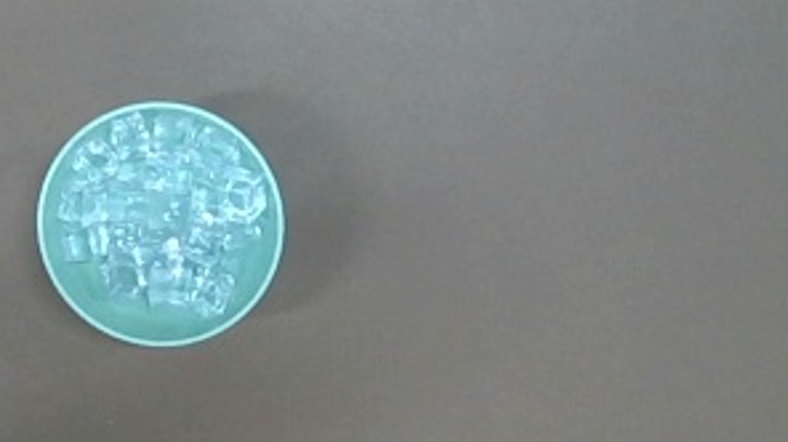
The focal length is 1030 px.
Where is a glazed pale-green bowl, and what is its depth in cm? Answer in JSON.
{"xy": [62, 270], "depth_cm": 57.1}
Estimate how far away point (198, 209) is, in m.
0.575
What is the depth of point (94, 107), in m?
0.601
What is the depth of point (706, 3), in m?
0.589
